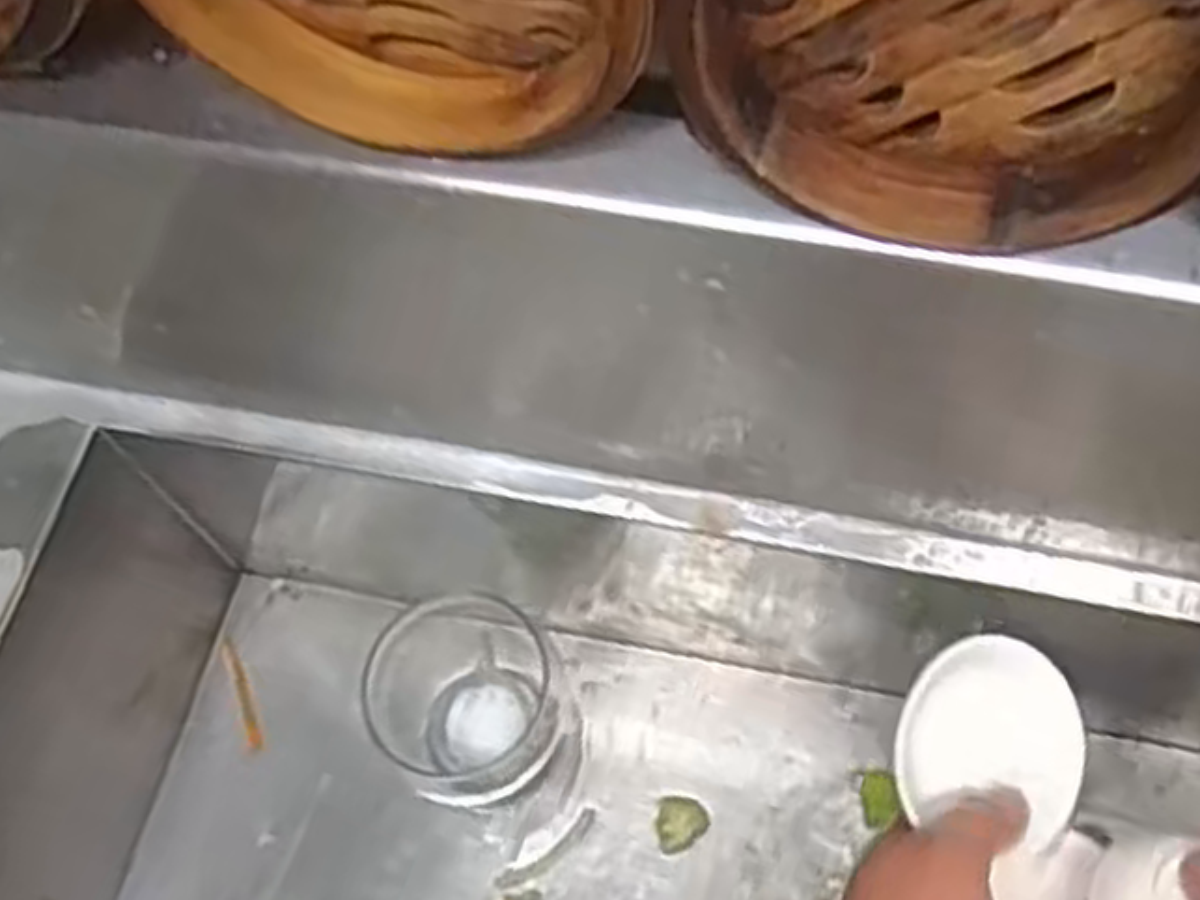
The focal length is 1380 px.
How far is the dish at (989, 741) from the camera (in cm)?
55.6
